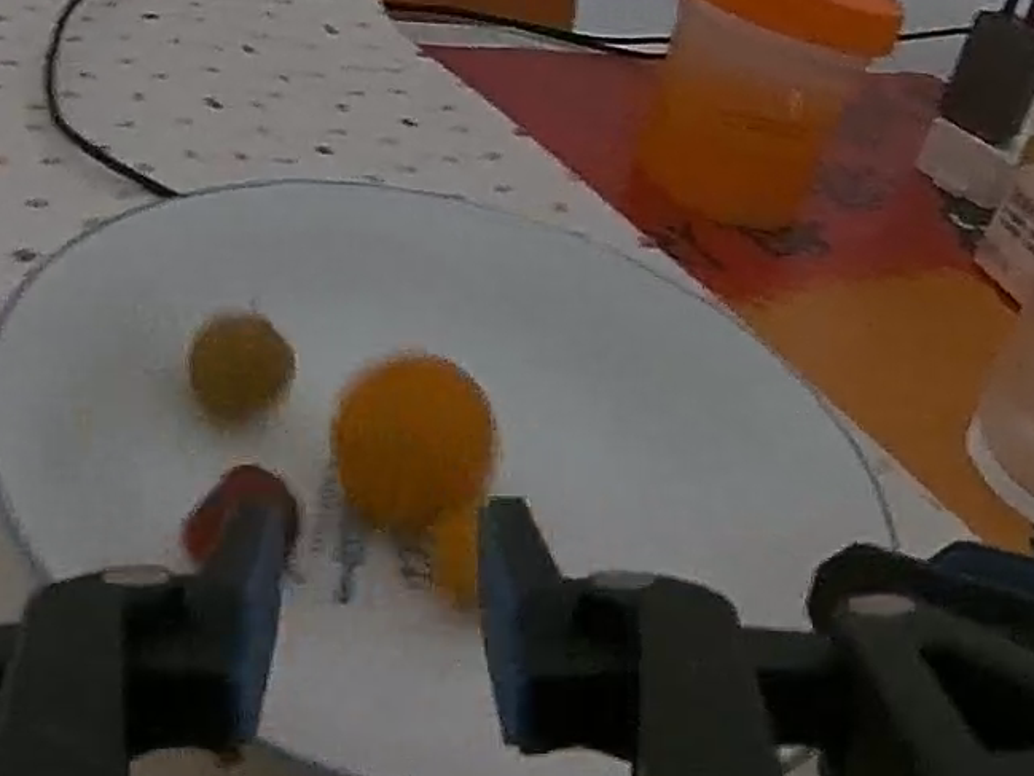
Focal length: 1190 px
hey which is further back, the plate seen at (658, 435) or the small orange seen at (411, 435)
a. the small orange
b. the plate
b. the plate
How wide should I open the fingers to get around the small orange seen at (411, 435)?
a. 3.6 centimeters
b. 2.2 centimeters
a. 3.6 centimeters
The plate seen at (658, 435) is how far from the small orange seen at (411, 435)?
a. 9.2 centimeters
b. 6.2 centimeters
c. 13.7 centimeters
a. 9.2 centimeters
